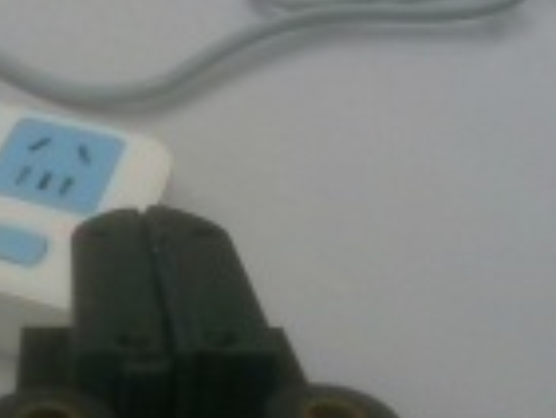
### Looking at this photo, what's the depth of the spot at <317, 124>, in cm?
In this image, the depth of the spot at <317, 124> is roughly 32.0 cm.

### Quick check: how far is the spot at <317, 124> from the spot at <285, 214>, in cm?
The distance separating the spot at <317, 124> and the spot at <285, 214> is roughly 5.0 cm.

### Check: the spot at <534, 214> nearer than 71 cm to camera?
Yes

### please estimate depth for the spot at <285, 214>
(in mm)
The estimated depth of the spot at <285, 214> from the camera is 284 mm.

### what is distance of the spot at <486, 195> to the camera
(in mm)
Looking through the camera, the spot at <486, 195> is about 308 mm away.

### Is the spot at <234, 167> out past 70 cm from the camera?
No

